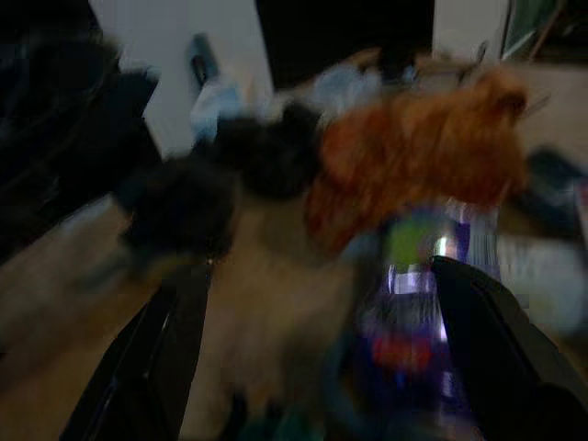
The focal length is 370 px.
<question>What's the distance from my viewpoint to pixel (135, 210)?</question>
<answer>Around 10.1 inches.</answer>
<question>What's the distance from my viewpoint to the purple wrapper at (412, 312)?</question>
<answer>Around 6.3 inches.</answer>
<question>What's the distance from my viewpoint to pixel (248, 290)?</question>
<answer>Around 10.3 inches.</answer>
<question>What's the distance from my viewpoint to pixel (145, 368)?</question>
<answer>Around 2.6 inches.</answer>
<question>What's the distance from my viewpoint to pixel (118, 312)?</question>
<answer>Around 10.7 inches.</answer>
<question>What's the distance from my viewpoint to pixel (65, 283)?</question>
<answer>Around 11.9 inches.</answer>
